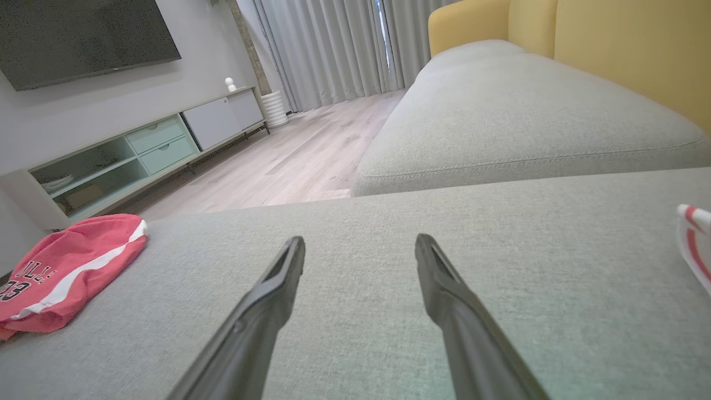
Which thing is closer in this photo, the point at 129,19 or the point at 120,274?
the point at 120,274

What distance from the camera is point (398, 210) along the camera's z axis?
288 millimetres

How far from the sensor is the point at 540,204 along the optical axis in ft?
0.781

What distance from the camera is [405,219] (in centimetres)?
26.5

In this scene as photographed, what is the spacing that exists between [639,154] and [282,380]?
1.668ft

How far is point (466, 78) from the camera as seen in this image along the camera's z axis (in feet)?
2.767

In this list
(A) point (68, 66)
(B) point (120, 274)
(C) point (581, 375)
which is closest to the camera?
(C) point (581, 375)

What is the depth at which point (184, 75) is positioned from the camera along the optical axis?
236.3 cm

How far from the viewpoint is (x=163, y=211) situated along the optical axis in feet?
5.476

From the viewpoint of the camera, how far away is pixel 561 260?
175 mm

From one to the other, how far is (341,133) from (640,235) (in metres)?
2.151

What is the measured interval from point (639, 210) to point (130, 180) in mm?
2419

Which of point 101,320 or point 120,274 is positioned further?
point 120,274

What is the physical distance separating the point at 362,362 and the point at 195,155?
2.390 meters

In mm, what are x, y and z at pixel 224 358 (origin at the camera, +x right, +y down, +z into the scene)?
(-29, 30, 60)

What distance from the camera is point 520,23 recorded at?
5.124ft

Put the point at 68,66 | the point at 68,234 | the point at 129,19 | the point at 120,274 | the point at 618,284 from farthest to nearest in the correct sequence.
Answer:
the point at 129,19 > the point at 68,66 > the point at 68,234 > the point at 120,274 > the point at 618,284

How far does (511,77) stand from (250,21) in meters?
3.462

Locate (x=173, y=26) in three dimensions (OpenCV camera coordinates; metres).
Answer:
(-1.571, -1.693, 2.272)

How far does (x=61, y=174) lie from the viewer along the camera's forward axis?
4.999ft

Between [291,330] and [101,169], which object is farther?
[101,169]

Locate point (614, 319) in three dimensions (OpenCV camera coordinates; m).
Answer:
(0.132, 0.049, 0.135)

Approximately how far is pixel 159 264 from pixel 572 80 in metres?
0.846
